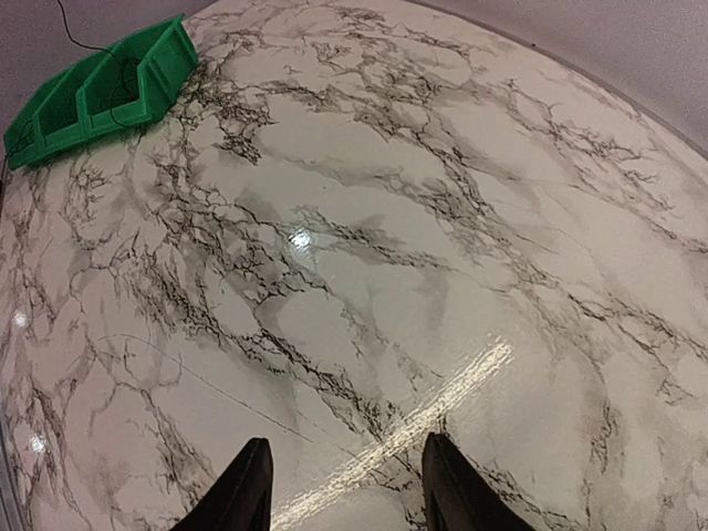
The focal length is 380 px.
Q: How far apart, point to point, are pixel (397, 310) and pixel (309, 90)?
a) 265 millimeters
b) 115 millimeters
c) 174 millimeters
A: a)
Q: what is distance of pixel (460, 74) to the camera
a) 1136 millimeters
b) 344 millimeters
c) 189 millimeters
d) 625 millimeters
A: b)
Q: Please tell me whether pixel (397, 310) or pixel (379, 165) is farther from the camera.
a) pixel (379, 165)
b) pixel (397, 310)
A: a)
Q: How far does pixel (460, 74) sit from pixel (382, 351)?
a) 286 millimeters
b) 413 millimeters
A: a)
Q: Is pixel (645, 388) farther from the camera than pixel (309, 90)?
a) Yes
b) No
A: b)
Q: Which is nearer to us in this shot, pixel (382, 351) or pixel (22, 375)?
a) pixel (22, 375)
b) pixel (382, 351)
A: b)
